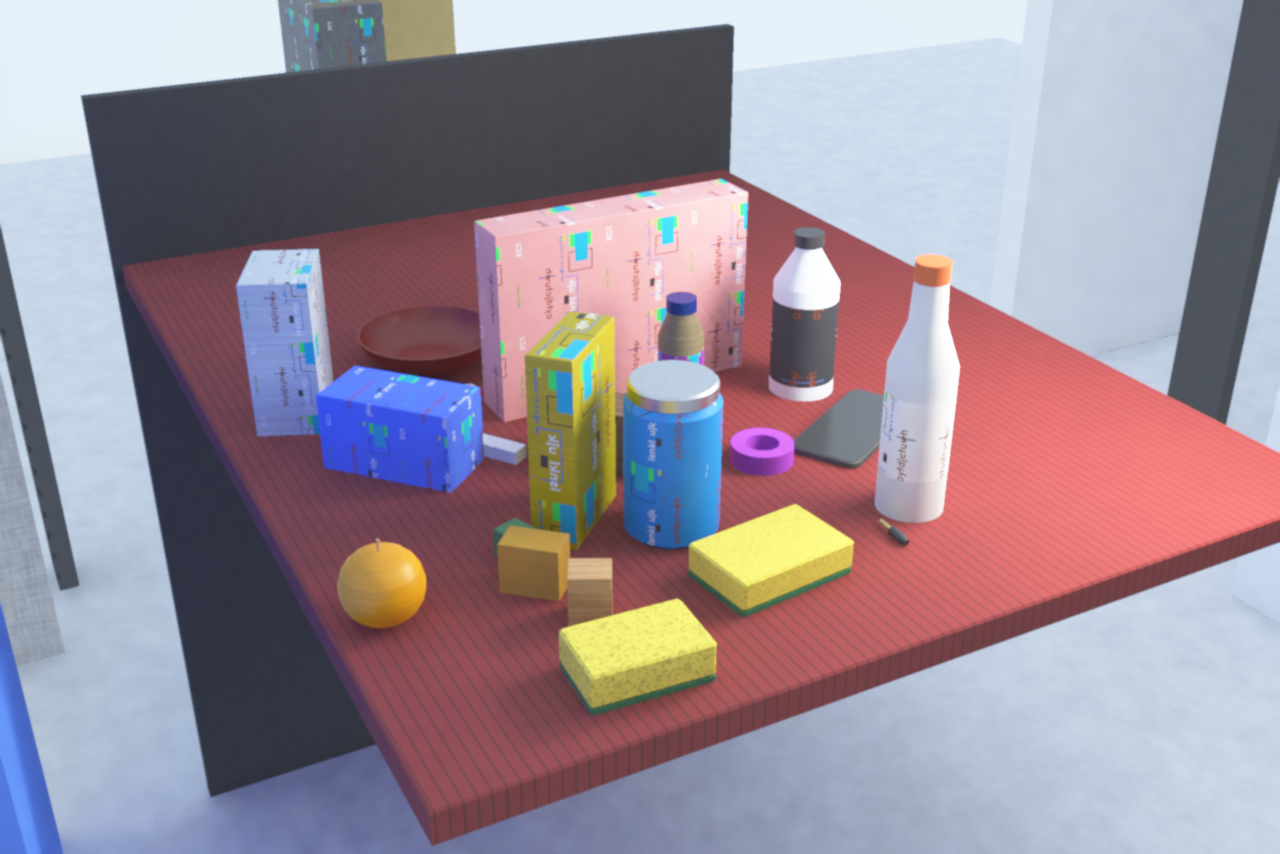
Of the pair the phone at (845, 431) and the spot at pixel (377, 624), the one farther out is the phone at (845, 431).
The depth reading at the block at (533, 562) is 110cm.
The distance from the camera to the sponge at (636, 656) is 99cm.
